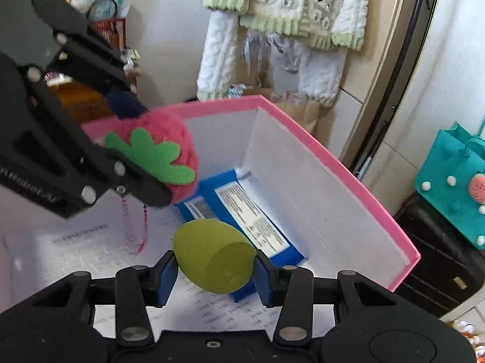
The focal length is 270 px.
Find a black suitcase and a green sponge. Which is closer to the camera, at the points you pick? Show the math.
Black suitcase: pixel (429, 287), depth ≈ 54.0 cm
Green sponge: pixel (215, 256), depth ≈ 12.4 cm
Depths: 12.4 < 54.0
Closer to the camera: green sponge
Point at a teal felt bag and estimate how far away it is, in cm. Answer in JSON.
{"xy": [443, 186], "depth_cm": 49.5}
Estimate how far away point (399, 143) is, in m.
0.72
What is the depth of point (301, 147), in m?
0.22
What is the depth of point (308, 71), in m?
0.95
